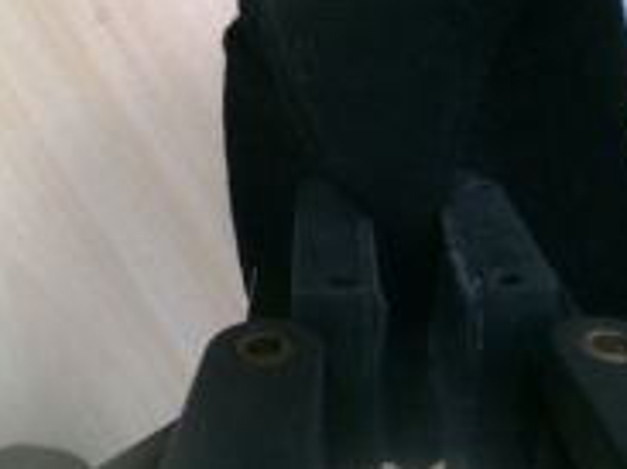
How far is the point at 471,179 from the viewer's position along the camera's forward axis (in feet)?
0.35

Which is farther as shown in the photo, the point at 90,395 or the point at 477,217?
the point at 90,395

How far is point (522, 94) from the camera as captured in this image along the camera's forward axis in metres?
0.11

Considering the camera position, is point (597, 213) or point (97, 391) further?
point (97, 391)

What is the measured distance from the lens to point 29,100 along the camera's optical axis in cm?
27.4

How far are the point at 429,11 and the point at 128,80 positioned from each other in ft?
0.64

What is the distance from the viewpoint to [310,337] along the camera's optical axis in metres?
0.07

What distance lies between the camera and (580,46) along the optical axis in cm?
10.9

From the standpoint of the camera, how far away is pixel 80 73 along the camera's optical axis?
0.27 metres

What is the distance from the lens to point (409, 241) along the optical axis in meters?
0.10

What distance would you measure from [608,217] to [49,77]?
22.1 cm

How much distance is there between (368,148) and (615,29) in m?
0.04

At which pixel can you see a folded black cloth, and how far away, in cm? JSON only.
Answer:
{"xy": [443, 118], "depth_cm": 9.9}

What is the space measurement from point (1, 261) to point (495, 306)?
0.24m

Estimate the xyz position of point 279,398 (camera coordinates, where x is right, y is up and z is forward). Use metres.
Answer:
(-0.003, -0.014, 0.065)

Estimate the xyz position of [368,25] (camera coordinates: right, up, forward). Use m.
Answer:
(0.007, 0.028, 0.098)

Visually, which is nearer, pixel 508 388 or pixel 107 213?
pixel 508 388

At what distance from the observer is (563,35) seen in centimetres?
10.8
